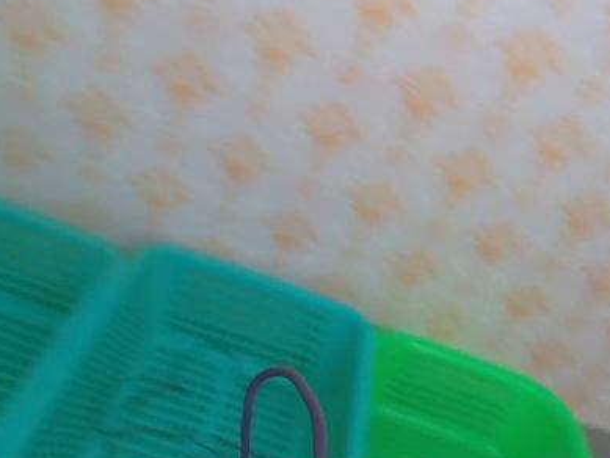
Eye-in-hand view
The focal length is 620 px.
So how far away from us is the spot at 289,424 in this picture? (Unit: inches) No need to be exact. About 25 in.
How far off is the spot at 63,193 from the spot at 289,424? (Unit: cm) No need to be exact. About 34 cm.
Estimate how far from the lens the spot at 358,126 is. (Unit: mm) About 598 mm.
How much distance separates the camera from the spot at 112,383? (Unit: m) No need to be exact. About 0.59 m.
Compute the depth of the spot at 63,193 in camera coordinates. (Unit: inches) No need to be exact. About 26 in.
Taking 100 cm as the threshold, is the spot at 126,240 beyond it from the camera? No.
